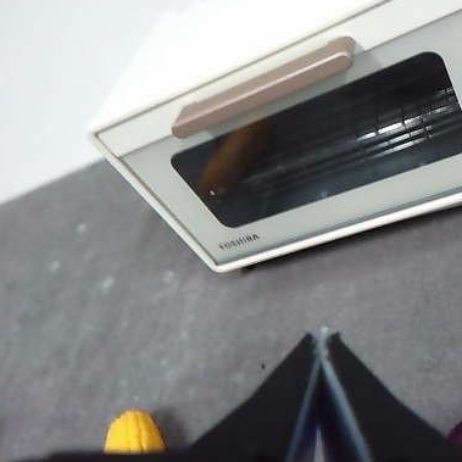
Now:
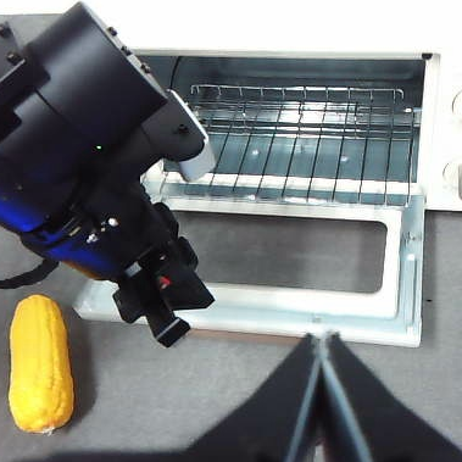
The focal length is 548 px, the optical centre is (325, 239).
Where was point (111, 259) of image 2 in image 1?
moved
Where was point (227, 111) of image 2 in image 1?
[285, 162]
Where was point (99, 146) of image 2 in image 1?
moved
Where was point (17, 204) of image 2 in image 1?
moved
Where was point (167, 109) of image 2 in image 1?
moved
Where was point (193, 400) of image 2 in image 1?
out of view
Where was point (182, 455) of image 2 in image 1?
on the gripper
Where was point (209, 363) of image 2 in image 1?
hidden
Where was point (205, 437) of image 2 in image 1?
on the gripper
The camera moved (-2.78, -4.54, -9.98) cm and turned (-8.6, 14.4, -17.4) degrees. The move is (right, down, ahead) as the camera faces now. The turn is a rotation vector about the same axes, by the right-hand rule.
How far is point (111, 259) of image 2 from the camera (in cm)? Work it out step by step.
In image 1: it moved, so can't triangulate
Estimated depth ≈ 33.9 cm
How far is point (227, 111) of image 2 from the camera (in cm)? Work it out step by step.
In image 1: (285, 162)
Lens distortion: small
With the camera's turn undone = (285, 162) rotated by (8.6, -14.4, 17.4) degrees = (180, 40)
Parallax in y = 40 - 111 = -71 px
Pixels from centre = 40 - 239 = -199 px
Depth = (focal length * move down - pixels from centre * move ahead) / parallax = (548 * (-4.54) - (-199) * (-9.98)) / (-71) = (-2487.92 - 1986.02) / (-71) = -4473.94 / (-71) = 63.0 cm
